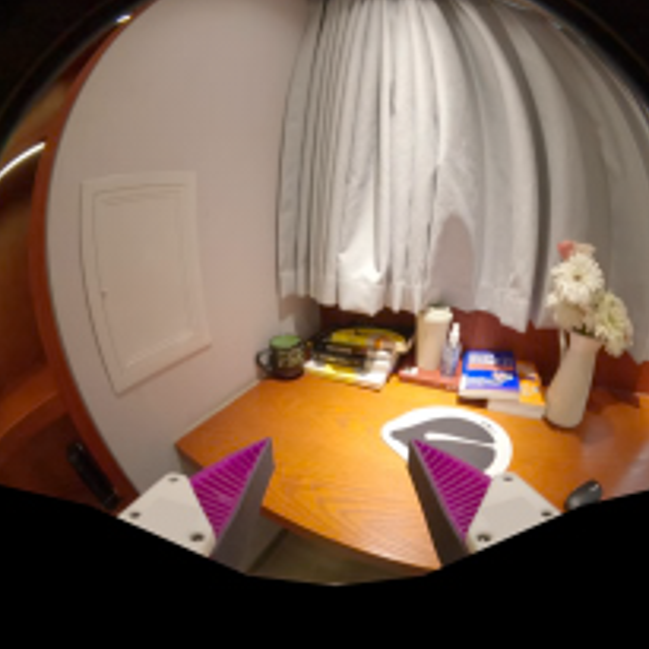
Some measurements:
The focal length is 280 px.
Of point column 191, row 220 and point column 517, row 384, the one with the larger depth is point column 517, row 384.
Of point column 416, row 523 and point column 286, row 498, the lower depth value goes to point column 416, row 523.
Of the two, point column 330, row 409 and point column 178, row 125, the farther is point column 330, row 409.
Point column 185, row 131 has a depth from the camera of 36.2 centimetres.
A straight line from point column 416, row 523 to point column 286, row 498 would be 19.3 centimetres long.
